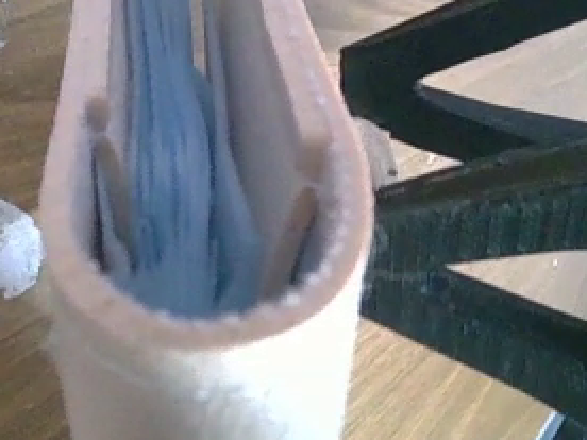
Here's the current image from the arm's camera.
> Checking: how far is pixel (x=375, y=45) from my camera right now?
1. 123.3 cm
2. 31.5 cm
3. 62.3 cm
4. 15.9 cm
4
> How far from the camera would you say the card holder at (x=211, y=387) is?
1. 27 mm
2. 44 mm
2
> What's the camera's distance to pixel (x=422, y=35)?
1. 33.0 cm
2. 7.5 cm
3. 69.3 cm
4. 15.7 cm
4
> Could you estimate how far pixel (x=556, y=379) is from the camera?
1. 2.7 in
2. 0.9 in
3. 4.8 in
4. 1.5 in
3
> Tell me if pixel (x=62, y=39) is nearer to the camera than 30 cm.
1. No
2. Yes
2
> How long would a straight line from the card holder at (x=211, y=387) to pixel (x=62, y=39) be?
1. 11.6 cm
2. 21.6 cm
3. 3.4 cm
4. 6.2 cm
1
